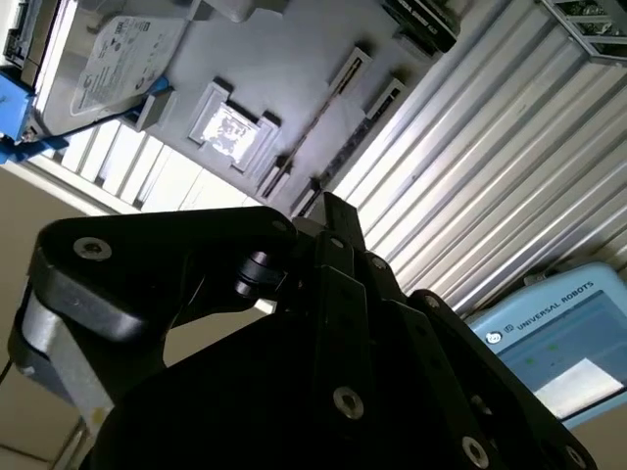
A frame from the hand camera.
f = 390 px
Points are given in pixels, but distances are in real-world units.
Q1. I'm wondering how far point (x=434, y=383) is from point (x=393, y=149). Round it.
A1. About 29 cm

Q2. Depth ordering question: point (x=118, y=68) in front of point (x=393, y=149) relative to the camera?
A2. Yes

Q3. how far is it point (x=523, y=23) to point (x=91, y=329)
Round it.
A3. About 35 cm

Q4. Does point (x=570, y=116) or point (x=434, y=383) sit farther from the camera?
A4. Point (x=570, y=116)

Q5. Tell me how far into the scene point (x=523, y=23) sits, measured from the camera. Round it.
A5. About 29 cm

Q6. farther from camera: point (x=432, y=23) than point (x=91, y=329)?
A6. Yes

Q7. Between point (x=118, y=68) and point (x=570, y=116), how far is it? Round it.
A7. About 35 cm

